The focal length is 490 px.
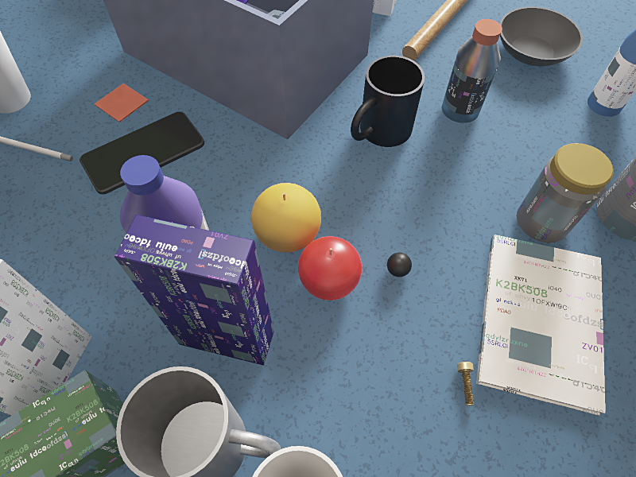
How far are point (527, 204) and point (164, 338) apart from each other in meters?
0.417

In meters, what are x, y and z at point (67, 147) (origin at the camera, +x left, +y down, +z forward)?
(0.324, -0.118, 0.637)

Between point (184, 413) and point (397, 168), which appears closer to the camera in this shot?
point (184, 413)

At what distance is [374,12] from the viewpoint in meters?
0.776

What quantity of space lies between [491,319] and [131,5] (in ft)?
1.892

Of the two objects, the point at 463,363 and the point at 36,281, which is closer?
the point at 463,363

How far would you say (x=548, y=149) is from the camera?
2.095ft

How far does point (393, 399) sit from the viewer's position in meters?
0.478

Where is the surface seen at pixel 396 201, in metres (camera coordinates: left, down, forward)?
(-0.095, -0.045, 0.596)

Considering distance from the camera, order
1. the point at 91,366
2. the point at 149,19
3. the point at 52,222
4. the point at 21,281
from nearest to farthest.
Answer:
the point at 21,281, the point at 91,366, the point at 52,222, the point at 149,19

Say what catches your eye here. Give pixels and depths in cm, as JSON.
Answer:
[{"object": "ball", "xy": [399, 265], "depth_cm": 52.4}, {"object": "bottle", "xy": [473, 73], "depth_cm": 59.1}, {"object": "tile", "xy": [121, 102], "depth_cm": 67.5}, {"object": "mug", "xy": [184, 428], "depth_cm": 46.0}]

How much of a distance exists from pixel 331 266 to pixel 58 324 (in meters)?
0.257

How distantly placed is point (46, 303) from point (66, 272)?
131 mm

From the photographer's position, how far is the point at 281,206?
1.667 feet

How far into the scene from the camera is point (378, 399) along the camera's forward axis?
1.569ft

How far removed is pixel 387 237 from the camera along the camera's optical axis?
22.47 inches

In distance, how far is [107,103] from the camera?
674 millimetres

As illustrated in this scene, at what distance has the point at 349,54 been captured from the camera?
675 mm
